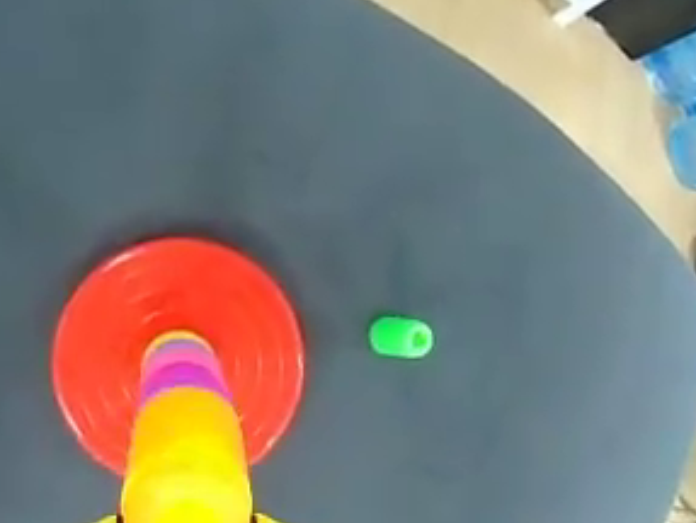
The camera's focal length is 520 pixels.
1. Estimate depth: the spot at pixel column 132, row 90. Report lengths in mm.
About 337 millimeters from the camera.
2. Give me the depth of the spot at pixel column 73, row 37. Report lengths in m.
Around 0.326 meters.
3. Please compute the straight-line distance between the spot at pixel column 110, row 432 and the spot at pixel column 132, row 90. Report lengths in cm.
I'd say 24.3 centimeters.
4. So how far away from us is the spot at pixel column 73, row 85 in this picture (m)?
Roughly 0.323 meters.
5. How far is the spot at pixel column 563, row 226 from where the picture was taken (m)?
Roughly 0.459 meters from the viewpoint.
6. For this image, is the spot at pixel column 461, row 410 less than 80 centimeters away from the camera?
yes
